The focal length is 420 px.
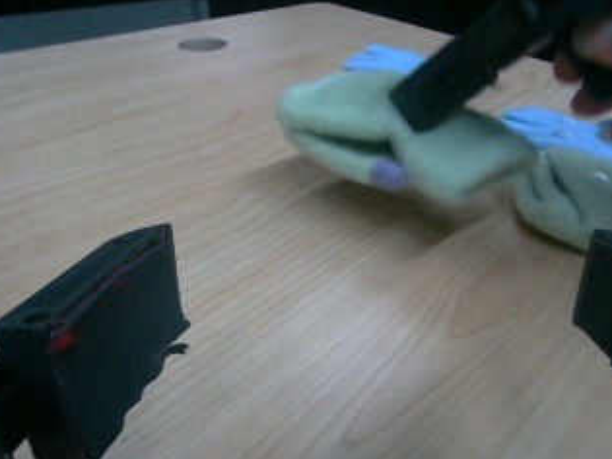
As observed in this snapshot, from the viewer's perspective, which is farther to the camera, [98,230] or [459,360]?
[98,230]

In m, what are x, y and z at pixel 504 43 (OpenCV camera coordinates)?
(0.065, -0.061, 0.133)

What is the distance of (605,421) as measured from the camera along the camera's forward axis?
0.434 feet

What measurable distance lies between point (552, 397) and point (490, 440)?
1.19 inches

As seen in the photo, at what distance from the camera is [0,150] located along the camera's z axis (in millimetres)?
273

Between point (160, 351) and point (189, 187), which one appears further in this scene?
point (189, 187)

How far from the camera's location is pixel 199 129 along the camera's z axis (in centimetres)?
29.7

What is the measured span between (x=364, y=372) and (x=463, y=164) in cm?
9.4

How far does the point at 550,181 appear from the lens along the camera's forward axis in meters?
0.205

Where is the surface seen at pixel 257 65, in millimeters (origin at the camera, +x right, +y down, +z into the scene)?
(-45, -155, 401)

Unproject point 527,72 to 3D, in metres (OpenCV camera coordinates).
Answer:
(0.217, -0.153, 0.395)

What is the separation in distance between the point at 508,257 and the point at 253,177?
0.473 ft

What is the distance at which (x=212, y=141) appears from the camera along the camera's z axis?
284mm

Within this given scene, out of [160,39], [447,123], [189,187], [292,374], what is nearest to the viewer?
[292,374]

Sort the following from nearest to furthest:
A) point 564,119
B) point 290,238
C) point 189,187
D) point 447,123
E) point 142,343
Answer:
point 142,343 < point 447,123 < point 290,238 < point 189,187 < point 564,119

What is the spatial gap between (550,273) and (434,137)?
0.273 ft

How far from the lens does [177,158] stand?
0.265 metres

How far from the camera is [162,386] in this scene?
5.74 inches

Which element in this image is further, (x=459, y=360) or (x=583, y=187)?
(x=583, y=187)

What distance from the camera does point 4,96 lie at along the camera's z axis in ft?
1.115

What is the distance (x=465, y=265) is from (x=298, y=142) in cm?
9.9

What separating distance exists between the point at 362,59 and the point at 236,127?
0.166 metres

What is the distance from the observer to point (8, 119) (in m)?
0.307
